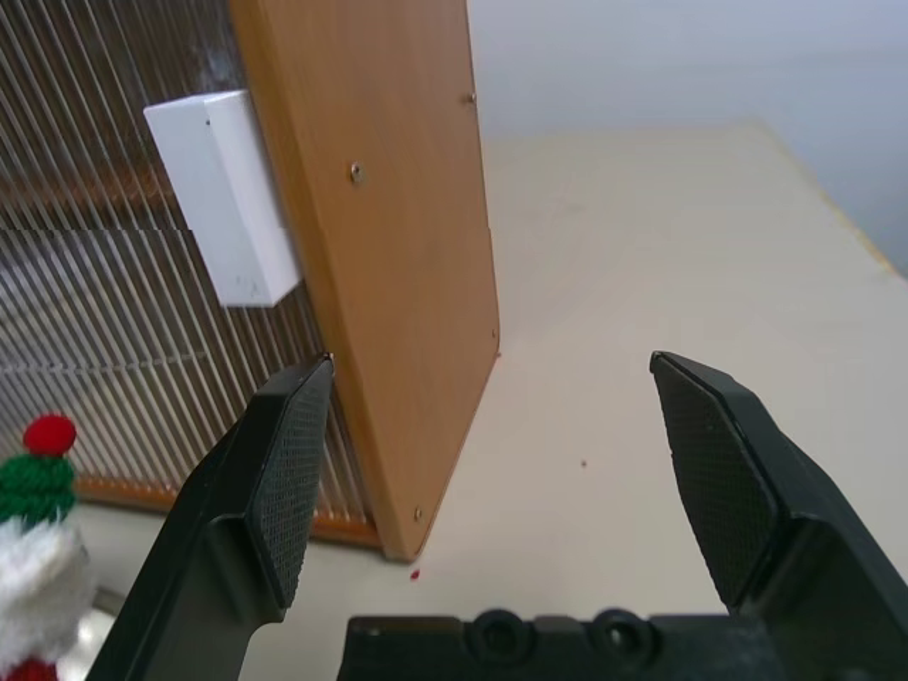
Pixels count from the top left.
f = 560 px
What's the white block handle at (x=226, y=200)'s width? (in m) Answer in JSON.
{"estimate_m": 0.025}

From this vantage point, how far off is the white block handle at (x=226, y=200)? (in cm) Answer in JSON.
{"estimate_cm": 13.7}

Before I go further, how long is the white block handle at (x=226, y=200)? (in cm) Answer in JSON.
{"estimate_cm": 5.3}

